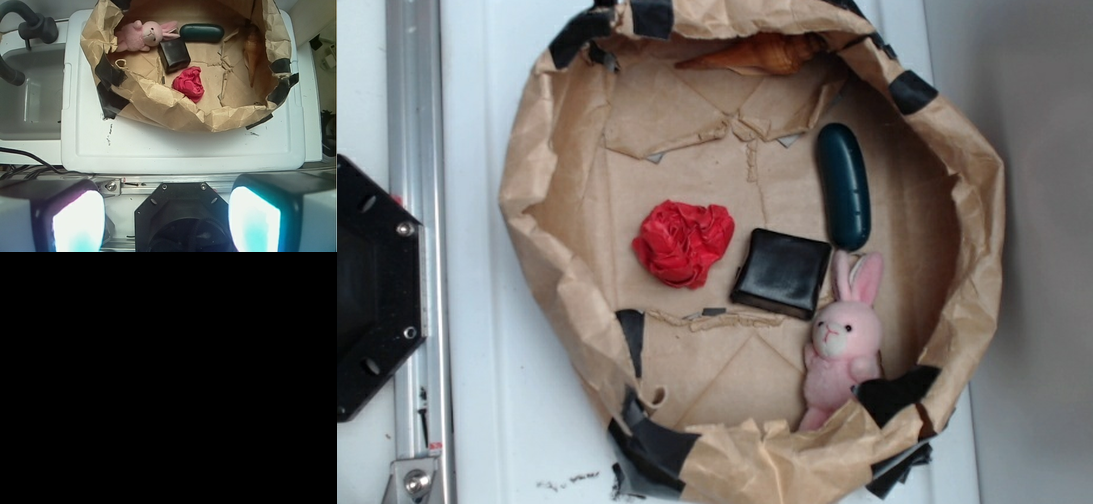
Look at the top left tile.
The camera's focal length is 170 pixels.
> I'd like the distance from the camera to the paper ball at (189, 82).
10.2 in
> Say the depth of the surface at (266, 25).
7.9 in
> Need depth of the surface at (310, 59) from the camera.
11.6 in
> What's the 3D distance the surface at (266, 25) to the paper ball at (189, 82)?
4.7 in
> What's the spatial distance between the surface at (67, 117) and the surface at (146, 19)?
8.6 in
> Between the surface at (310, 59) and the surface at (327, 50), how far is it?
1.9 in
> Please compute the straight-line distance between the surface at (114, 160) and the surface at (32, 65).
9.2 in
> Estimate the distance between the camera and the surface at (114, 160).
11.2 in
